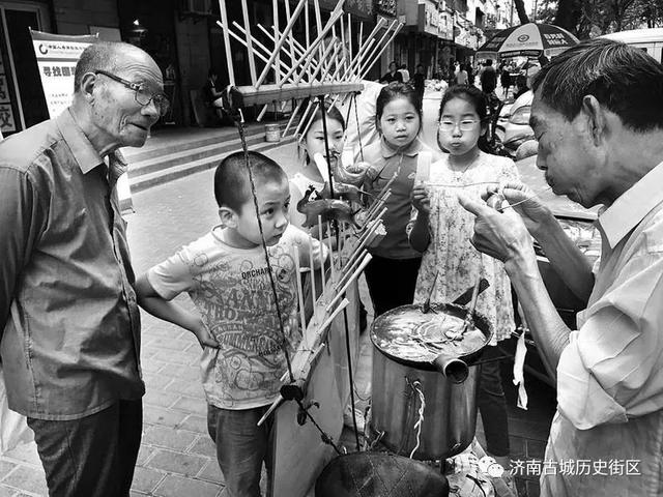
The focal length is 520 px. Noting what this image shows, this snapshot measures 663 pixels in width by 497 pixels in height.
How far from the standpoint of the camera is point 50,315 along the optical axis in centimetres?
167

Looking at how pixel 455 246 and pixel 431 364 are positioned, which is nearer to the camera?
pixel 431 364

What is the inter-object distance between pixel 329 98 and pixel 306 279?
0.91 metres

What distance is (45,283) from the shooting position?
5.41ft

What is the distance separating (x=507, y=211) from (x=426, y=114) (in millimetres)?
6036

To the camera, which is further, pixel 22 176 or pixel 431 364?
pixel 431 364

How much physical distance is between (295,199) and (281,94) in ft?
4.57

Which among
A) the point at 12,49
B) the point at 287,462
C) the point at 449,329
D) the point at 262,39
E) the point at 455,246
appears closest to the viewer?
the point at 287,462

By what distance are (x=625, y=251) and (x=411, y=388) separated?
99cm

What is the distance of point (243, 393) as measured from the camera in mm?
1998

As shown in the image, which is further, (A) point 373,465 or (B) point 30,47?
(B) point 30,47

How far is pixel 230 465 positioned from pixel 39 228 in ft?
3.69

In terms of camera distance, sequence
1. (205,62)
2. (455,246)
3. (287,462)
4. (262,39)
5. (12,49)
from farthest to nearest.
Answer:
(205,62), (262,39), (12,49), (455,246), (287,462)

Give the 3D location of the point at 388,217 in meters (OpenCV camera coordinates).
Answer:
(0.34, -0.18, 3.08)

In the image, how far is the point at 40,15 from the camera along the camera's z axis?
9766 millimetres

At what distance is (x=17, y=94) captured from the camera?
9.66 meters

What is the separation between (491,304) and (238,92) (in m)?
1.82

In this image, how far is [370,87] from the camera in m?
5.82

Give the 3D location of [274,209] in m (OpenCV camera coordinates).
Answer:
(-0.21, -0.14, 1.86)

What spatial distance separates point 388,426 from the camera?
7.20 feet

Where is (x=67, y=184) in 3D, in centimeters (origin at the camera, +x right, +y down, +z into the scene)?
(-85, -21, 167)

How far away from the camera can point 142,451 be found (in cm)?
292

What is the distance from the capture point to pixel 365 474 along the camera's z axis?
1.79 meters
